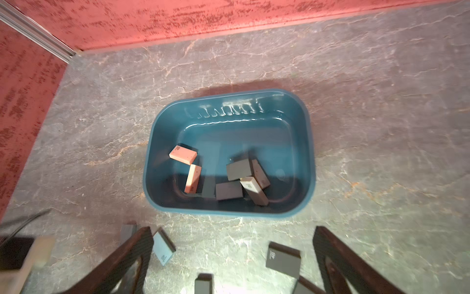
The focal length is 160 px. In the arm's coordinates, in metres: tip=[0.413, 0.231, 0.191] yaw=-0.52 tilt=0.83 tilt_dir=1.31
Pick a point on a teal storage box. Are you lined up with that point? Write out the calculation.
Teal storage box: pixel (230, 100)
Going straight down, the gripper lands at: (263, 218)
Error right in the image ≈ -0.038 m
Error up in the image ≈ 0.165 m
Image right, in the arm's axes = (cos(yaw), sin(yaw)) = (cos(-0.52), sin(-0.52)) = (0.868, -0.497)
Image up, in the arm's axes = (-sin(yaw), cos(yaw)) = (0.497, 0.868)
Move = error right × image right + error up × image up = -0.038 × (0.868, -0.497) + 0.165 × (0.497, 0.868) = (0.049, 0.162) m
Goal = tip + move = (0.413, 0.231) + (0.049, 0.162) = (0.462, 0.393) m
Distance to move = √(0.049² + 0.162²) = 0.169 m
Lined up (within 0.02 m)? 0.169 ≥ 0.02, so no
